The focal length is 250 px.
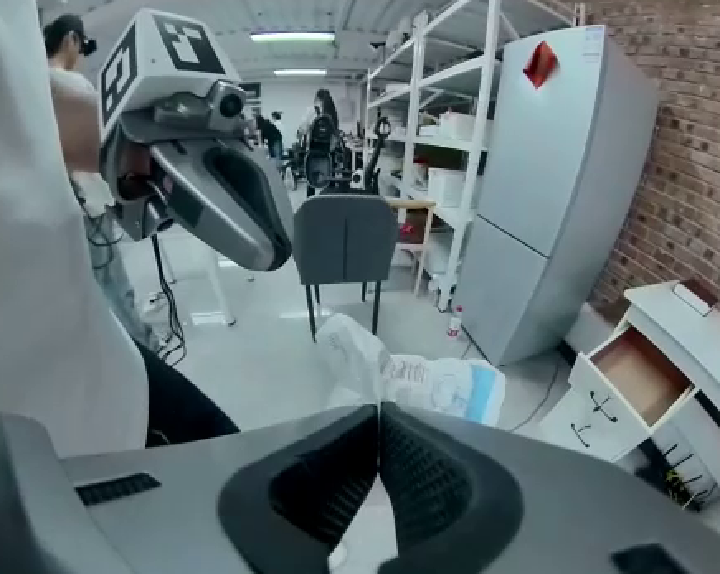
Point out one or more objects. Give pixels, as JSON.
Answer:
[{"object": "drawer", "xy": [641, 373]}]

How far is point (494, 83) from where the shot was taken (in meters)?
1.22

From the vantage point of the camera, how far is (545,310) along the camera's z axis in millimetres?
1243

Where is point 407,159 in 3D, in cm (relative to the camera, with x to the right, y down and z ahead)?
(47.2, -131.3, 236.6)

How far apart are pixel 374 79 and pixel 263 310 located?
13.710ft

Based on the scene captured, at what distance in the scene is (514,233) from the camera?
119.2 cm

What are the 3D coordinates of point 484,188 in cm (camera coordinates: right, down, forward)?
(76.1, -60.3, 137.1)

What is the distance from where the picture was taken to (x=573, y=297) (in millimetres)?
1259

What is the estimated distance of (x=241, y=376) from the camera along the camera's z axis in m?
1.44

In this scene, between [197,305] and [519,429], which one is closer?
[519,429]

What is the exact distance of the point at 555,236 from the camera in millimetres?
941

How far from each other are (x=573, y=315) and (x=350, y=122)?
6708mm

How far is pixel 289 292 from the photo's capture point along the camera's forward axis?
6.951 ft

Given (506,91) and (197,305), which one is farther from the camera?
(197,305)

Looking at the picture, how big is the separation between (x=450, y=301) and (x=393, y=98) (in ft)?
8.16

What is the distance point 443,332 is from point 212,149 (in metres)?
1.84

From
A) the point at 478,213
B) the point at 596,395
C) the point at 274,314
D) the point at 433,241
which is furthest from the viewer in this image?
the point at 433,241

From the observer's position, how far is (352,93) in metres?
5.54
